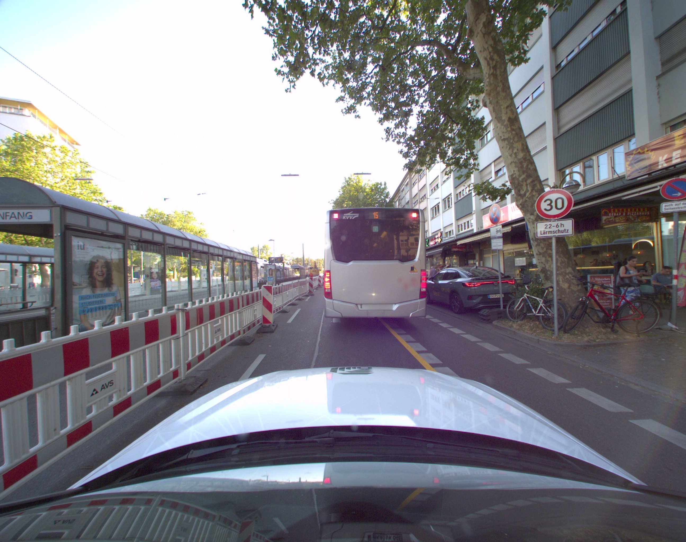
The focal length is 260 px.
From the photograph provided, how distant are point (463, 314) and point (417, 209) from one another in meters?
4.42

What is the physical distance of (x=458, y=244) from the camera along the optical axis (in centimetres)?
1791

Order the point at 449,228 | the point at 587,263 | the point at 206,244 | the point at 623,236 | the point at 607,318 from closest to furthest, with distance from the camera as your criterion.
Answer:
the point at 607,318 → the point at 206,244 → the point at 623,236 → the point at 587,263 → the point at 449,228

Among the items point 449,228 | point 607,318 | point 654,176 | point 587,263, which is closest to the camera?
point 607,318

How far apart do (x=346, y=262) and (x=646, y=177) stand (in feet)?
26.4

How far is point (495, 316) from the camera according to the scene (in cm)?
723

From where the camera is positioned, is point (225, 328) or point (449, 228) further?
point (449, 228)

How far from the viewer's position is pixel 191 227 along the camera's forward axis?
5802 cm

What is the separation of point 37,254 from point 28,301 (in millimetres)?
3018

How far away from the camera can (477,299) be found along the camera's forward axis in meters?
8.07

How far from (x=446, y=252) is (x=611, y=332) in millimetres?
20943

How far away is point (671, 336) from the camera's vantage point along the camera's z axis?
4.72 meters

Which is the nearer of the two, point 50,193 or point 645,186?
point 50,193

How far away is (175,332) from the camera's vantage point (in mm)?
3314

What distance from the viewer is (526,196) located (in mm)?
5877

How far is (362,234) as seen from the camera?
620 cm

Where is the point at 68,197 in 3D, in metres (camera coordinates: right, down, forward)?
(-5.22, -1.33, 4.79)

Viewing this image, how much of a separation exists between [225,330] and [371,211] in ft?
13.6

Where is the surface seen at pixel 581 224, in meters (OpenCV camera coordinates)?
(9.80, -1.85, 10.75)

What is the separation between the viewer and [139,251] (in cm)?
266

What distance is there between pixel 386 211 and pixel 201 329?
4.56 m

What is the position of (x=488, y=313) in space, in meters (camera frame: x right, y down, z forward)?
(3.98, 1.23, 7.24)

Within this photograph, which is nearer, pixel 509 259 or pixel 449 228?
pixel 509 259
